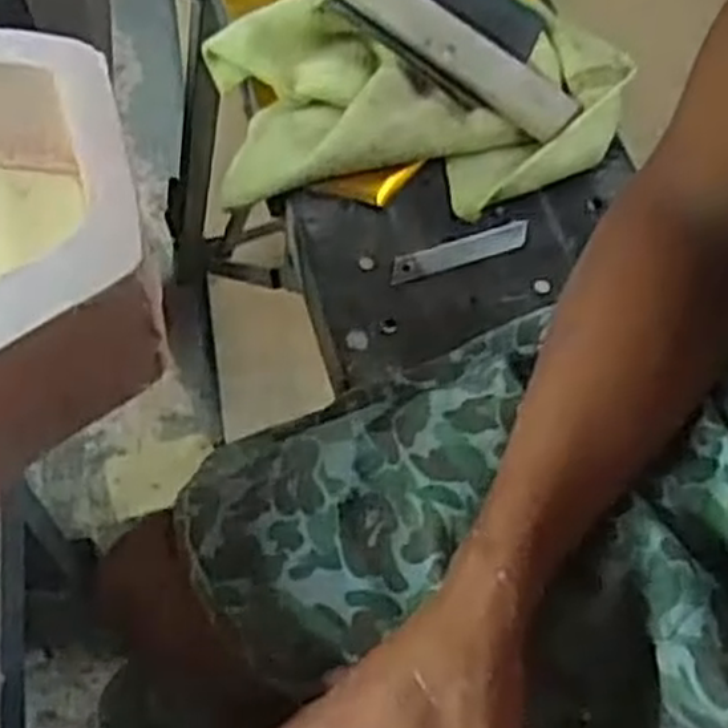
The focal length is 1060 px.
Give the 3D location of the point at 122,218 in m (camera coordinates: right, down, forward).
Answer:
(-0.118, -0.071, 0.513)

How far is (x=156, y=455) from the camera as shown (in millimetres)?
1333

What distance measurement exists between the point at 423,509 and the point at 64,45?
1.015ft

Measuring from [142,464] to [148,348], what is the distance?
787 mm

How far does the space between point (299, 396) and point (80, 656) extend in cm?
42.7

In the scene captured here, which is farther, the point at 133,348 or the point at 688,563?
the point at 133,348

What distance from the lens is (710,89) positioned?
446 millimetres

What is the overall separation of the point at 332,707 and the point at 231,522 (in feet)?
0.412

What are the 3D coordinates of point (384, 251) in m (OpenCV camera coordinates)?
(0.014, -0.077, 0.726)

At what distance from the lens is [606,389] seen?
48.2 centimetres

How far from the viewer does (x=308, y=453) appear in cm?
57.4

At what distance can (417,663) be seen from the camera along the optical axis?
458 millimetres

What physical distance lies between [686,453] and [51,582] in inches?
29.96

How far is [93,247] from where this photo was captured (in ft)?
1.635

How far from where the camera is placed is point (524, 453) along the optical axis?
48.5cm

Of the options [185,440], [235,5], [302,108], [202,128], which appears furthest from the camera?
[185,440]

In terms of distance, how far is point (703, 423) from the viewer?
51.9cm

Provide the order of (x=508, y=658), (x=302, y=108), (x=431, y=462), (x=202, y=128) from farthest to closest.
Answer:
(x=202, y=128) → (x=302, y=108) → (x=431, y=462) → (x=508, y=658)

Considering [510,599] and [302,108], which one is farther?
[302,108]

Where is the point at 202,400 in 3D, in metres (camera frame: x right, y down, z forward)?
(-0.215, 0.049, 1.407)

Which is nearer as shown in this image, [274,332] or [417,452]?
[417,452]

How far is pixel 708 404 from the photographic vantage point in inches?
20.51

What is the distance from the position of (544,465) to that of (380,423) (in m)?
0.120
